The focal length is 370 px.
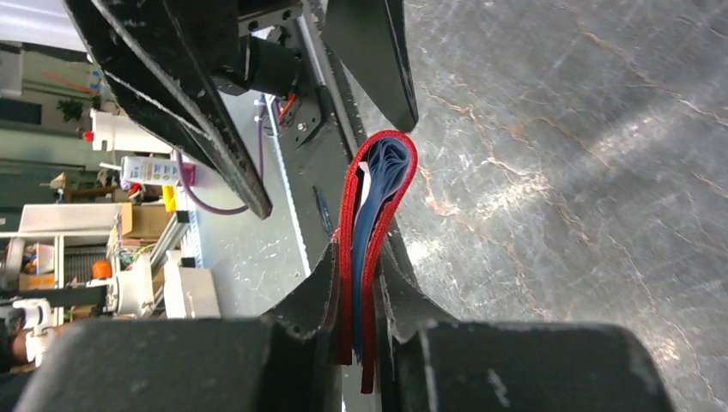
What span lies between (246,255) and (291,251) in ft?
0.446

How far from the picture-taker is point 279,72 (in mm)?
454

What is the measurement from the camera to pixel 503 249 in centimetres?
27.3

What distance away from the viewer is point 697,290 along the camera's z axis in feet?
0.631

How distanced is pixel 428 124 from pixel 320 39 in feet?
0.703

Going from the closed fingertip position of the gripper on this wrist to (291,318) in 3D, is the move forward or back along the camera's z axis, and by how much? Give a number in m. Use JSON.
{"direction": "back", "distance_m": 0.074}

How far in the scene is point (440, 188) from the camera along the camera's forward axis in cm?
31.7

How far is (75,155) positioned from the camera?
4.310m

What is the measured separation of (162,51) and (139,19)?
1.0 cm

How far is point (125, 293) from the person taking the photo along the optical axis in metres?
0.945

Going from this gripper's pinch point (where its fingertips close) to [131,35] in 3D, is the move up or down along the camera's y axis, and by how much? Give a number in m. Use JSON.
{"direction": "up", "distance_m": 0.068}

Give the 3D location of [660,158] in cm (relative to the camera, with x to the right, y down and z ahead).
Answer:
(16.7, -2.7, 20.5)

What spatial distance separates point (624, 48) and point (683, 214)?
0.336 ft

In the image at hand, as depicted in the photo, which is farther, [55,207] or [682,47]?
[55,207]

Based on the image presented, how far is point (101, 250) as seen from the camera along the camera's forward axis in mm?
3518

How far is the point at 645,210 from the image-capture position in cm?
21.0

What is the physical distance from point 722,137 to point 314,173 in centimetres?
35.6

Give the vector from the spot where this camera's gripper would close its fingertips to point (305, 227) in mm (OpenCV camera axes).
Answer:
(-69, 7, 311)

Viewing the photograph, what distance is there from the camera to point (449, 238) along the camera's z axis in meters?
0.308

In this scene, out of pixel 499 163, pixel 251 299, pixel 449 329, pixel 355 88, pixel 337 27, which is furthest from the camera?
pixel 251 299

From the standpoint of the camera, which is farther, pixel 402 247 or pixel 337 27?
pixel 402 247

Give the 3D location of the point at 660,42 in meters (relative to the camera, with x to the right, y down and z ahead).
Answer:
(0.168, -0.093, 0.207)

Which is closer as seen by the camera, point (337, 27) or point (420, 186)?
point (337, 27)

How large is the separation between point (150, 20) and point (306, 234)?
35.7cm

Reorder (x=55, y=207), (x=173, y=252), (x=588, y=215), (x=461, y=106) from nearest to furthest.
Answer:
(x=588, y=215)
(x=461, y=106)
(x=173, y=252)
(x=55, y=207)

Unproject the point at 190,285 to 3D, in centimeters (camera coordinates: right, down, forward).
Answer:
(-30.7, 13.9, 65.8)

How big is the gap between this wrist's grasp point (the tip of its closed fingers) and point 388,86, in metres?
0.081
